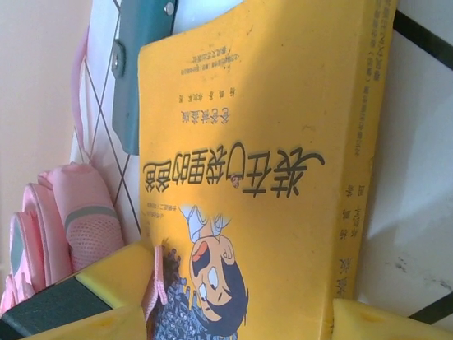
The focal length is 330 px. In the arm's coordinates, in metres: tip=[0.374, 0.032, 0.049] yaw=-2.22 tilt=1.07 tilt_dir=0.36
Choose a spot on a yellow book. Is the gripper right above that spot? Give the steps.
Yellow book: pixel (261, 100)
Where the gripper would land: (280, 309)
Error right in the image ~ -0.004 m
Error up in the image ~ 0.067 m
Image right, in the arm's axes = (cos(yaw), sin(yaw)) = (cos(-2.22), sin(-2.22)) = (-0.605, -0.797)
Image up, in the arm's axes = (-sin(yaw), cos(yaw)) = (0.797, -0.605)
Move = error right * image right + error up * image up = -0.004 * (-0.605, -0.797) + 0.067 * (0.797, -0.605) = (0.056, -0.037) m
New position = tip + move = (0.374, 0.032) + (0.056, -0.037) = (0.430, -0.005) m
Length of the move = sqrt(0.056**2 + (-0.037)**2) = 0.067 m
Lined up (within 0.02 m)? 0.067 >= 0.02, so no
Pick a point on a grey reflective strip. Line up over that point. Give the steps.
Grey reflective strip: pixel (16, 254)
Where the gripper would land: (280, 309)
Error right in the image ~ -0.367 m
Error up in the image ~ -0.016 m (measured parallel to the ground, though from here the point appears above the landing spot)
Image right, in the arm's axes = (cos(yaw), sin(yaw)) = (cos(-2.22), sin(-2.22)) = (-0.605, -0.797)
Image up, in the arm's axes = (-sin(yaw), cos(yaw)) = (0.797, -0.605)
Move = error right * image right + error up * image up = -0.367 * (-0.605, -0.797) + (-0.016) * (0.797, -0.605) = (0.209, 0.302) m
New position = tip + move = (0.374, 0.032) + (0.209, 0.302) = (0.583, 0.334) m
Length of the move = sqrt(0.209**2 + 0.302**2) = 0.367 m
Already lined up (within 0.02 m)? 0.367 >= 0.02, so no
